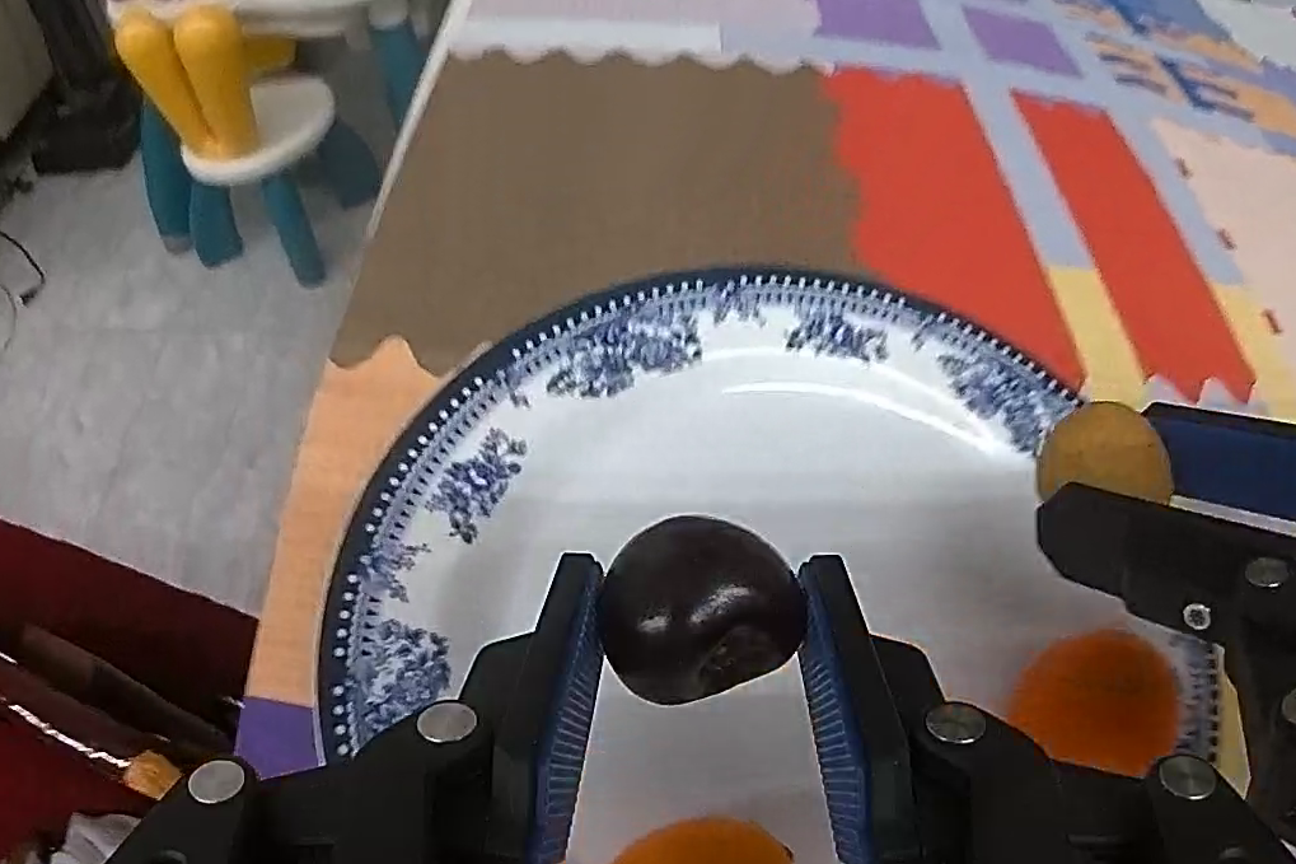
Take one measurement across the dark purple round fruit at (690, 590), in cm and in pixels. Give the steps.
Actual span ≈ 2.6 cm
Endpoints: (663, 521), (730, 690)
Span in pixels = √((730 - 663)² + (690 - 521)²) = 182 px
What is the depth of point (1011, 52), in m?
0.366
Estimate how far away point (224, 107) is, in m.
0.886
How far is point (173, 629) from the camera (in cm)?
29.9
